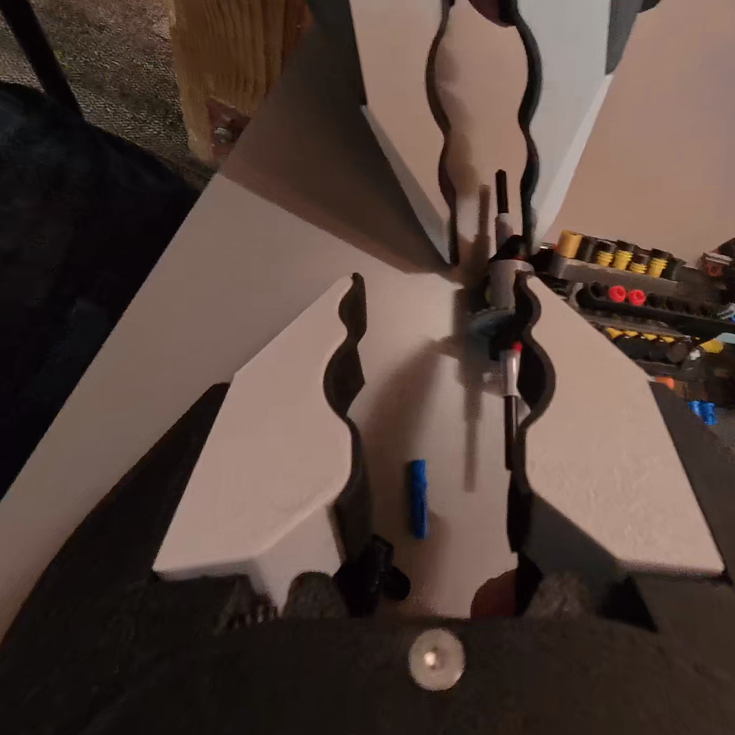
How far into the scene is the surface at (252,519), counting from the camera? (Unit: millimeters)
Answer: 72 millimeters
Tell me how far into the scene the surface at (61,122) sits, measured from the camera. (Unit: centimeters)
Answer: 26.5 centimeters
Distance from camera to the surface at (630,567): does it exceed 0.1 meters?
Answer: No
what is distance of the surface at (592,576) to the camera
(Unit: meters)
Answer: 0.064 meters
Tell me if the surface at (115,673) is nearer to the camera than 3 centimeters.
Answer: No
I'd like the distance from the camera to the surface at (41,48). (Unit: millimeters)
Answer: 572 millimeters
